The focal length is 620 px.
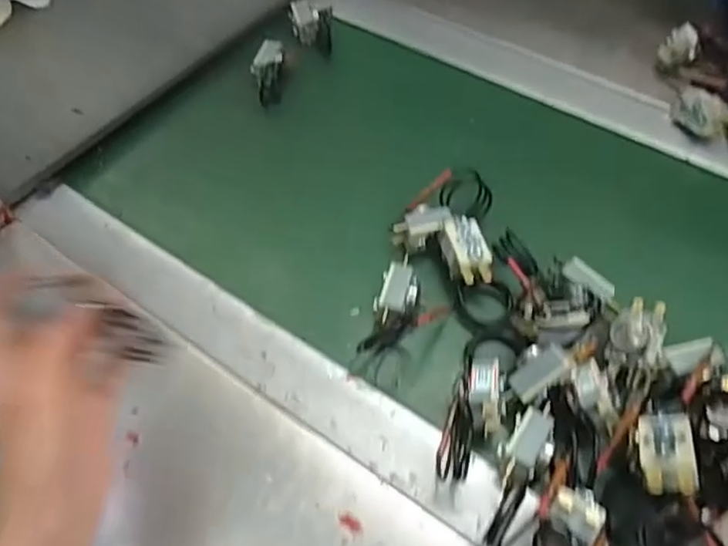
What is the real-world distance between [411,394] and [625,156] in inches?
12.91

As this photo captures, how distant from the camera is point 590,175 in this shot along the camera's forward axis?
0.624 metres

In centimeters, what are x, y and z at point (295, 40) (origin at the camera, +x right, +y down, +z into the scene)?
(-7.2, -24.7, 65.8)

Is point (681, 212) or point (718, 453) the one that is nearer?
point (718, 453)

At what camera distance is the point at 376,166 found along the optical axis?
26.42 inches

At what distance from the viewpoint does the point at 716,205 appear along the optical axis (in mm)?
550

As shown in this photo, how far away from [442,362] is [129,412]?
0.724ft

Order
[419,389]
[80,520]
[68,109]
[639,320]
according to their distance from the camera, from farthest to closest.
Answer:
[68,109], [419,389], [639,320], [80,520]

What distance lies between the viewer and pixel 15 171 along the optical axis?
0.516 m

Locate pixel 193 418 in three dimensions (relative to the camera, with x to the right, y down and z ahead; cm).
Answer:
(-11.3, 9.6, 40.9)

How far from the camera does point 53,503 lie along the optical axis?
28.0cm

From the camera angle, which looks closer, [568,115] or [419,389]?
[419,389]

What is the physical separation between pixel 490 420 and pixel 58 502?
243 mm

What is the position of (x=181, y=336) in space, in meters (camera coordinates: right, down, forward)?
(-0.129, 0.045, 0.439)

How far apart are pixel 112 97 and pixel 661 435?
538 mm

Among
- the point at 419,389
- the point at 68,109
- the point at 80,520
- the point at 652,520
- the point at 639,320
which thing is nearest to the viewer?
the point at 80,520

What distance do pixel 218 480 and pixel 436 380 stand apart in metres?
0.170

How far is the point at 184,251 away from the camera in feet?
1.816

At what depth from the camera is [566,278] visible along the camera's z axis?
45.4 cm

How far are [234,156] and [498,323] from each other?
318 mm

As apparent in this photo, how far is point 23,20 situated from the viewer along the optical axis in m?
0.660

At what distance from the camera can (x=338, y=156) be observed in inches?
25.93

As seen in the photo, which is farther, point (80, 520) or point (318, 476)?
point (318, 476)
